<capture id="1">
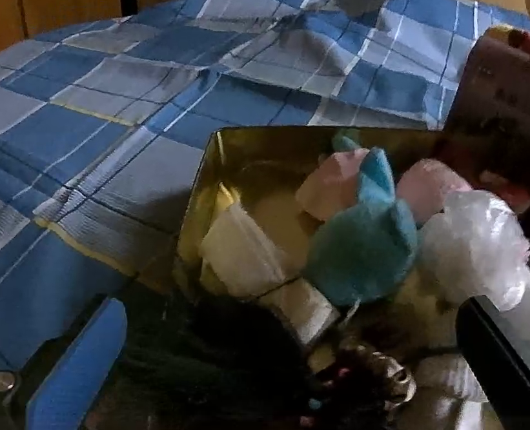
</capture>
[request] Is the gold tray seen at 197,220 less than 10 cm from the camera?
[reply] nope
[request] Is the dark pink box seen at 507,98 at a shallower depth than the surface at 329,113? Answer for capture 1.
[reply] yep
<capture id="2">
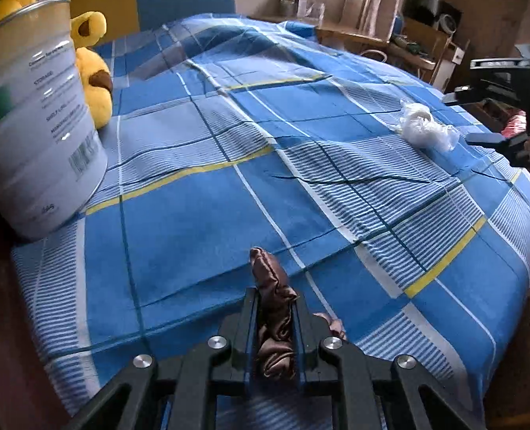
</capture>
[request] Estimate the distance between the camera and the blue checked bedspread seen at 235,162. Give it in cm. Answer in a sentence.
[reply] I'd say 19.2 cm.
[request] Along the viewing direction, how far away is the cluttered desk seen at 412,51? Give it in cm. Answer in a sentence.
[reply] The cluttered desk seen at 412,51 sits about 107.2 cm away.
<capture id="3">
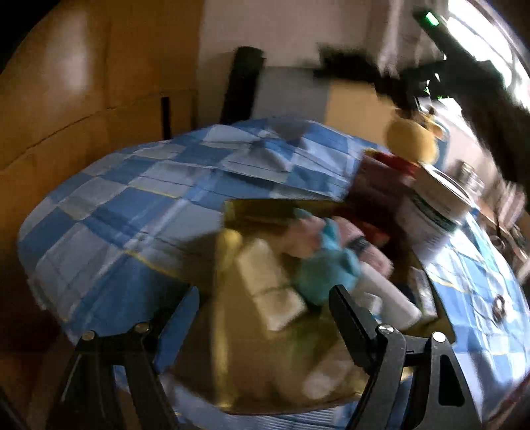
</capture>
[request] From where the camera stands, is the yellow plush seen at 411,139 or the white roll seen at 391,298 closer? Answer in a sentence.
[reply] The white roll is nearer.
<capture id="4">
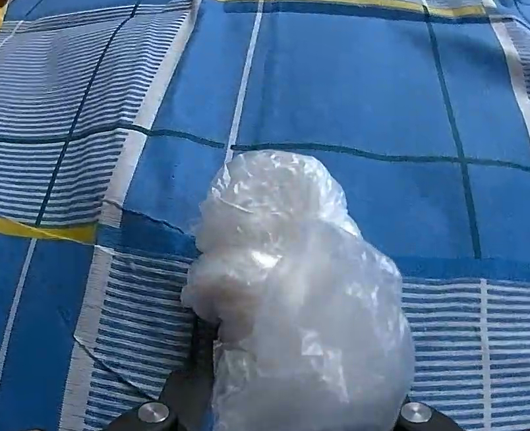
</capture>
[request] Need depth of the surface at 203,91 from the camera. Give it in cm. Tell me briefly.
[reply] 17.2 cm, roughly.
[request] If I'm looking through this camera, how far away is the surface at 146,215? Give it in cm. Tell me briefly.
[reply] 14.1 cm from the camera.
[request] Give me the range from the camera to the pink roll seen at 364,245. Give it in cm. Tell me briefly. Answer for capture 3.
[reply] Somewhere near 25.5 cm.
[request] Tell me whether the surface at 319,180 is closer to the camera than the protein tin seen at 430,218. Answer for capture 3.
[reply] nope
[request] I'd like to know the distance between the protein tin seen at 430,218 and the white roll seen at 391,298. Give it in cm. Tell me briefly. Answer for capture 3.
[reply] 15.3 cm or so.
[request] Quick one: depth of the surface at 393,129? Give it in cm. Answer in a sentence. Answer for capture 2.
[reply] The surface at 393,129 sits about 26.1 cm away.
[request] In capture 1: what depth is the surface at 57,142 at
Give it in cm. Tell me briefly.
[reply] About 38.7 cm from the camera.
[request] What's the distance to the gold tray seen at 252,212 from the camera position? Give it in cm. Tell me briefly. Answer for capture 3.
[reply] 32.1 cm or so.
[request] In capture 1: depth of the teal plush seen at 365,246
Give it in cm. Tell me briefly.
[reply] Somewhere near 21.2 cm.
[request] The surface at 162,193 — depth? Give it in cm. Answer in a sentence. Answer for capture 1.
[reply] That's 33.3 cm.
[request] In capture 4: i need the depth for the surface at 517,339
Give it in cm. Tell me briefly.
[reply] Roughly 11.1 cm.
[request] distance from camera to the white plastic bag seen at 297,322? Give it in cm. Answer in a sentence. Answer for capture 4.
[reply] It's roughly 7.9 cm from the lens.
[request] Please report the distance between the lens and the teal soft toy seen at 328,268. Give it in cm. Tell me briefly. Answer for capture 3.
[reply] Estimated at 20.0 cm.
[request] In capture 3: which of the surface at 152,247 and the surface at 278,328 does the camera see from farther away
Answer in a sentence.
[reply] The surface at 152,247, it's more distant.
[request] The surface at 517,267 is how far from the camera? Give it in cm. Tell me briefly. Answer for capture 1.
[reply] Somewhere near 16.9 cm.
